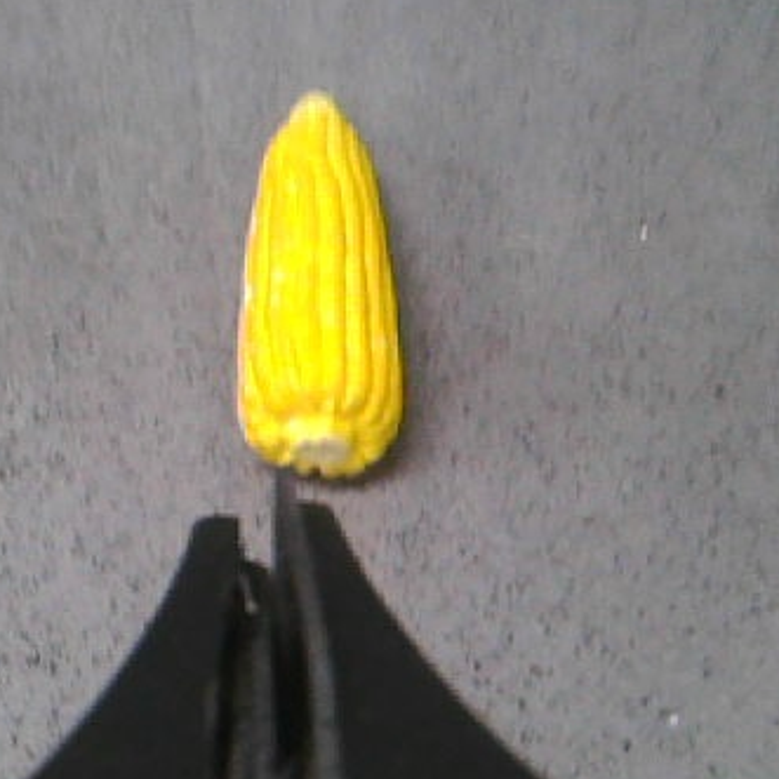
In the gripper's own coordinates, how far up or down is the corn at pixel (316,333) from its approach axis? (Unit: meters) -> Go 0.067 meters down.
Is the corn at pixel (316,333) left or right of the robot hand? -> Right!
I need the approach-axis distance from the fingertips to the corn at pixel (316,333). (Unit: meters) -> About 0.226 meters, forward only.
